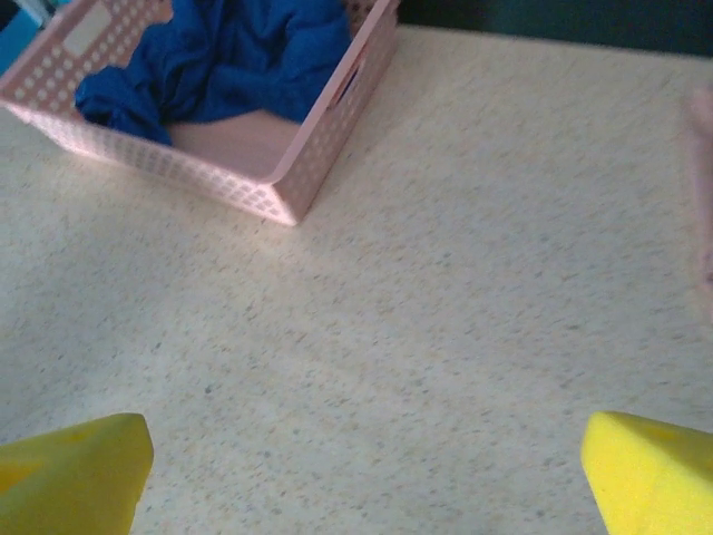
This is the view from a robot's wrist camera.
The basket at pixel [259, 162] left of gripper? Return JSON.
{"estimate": true}
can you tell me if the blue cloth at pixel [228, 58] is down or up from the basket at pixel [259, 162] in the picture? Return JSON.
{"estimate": "up"}
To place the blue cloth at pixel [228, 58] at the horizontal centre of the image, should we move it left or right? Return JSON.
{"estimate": "right"}
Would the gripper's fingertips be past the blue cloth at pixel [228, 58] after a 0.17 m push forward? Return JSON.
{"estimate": false}
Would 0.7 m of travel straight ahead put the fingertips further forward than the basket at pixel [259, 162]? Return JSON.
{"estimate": true}
